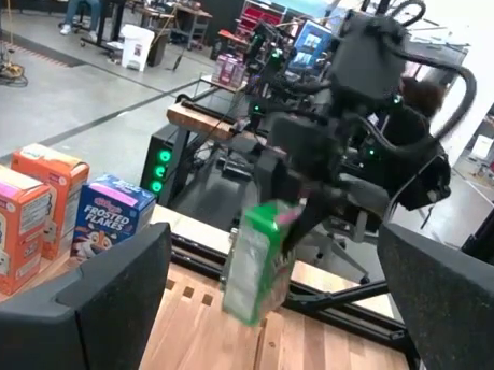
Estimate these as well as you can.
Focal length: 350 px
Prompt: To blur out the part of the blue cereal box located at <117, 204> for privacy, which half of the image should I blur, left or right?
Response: Left.

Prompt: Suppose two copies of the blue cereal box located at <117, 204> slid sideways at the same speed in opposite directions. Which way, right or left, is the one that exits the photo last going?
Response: Right.

